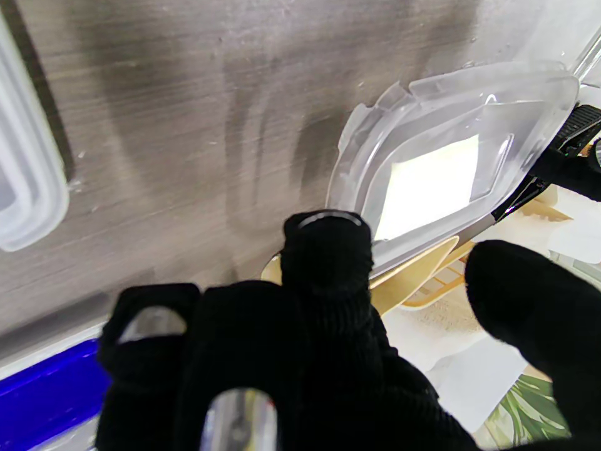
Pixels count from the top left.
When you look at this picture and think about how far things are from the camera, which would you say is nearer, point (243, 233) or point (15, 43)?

point (15, 43)

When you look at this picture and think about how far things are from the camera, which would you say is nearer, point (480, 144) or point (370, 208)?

point (370, 208)

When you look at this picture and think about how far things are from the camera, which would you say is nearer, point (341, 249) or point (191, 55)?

point (341, 249)

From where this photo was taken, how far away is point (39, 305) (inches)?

5.7

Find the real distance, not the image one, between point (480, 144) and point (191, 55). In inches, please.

5.8

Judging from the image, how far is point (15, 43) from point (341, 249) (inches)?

3.7

